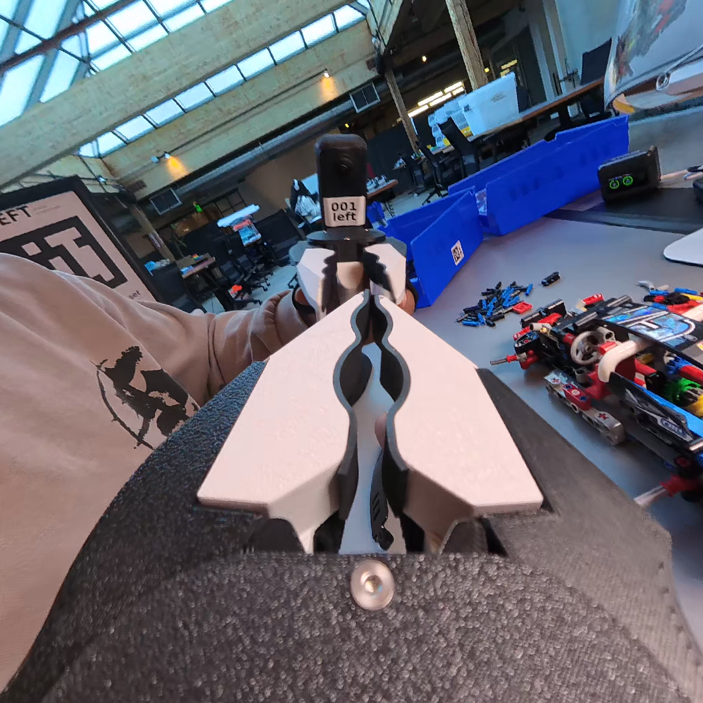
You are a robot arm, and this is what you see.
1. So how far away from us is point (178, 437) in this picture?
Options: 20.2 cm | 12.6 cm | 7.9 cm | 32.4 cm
7.9 cm
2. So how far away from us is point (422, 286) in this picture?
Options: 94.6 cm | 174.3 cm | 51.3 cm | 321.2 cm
51.3 cm
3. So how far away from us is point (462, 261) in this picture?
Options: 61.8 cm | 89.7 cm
61.8 cm
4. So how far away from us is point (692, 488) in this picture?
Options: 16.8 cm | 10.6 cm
16.8 cm
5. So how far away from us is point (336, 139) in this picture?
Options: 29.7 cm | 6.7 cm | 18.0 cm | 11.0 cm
29.7 cm
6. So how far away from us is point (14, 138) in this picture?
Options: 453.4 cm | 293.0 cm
453.4 cm
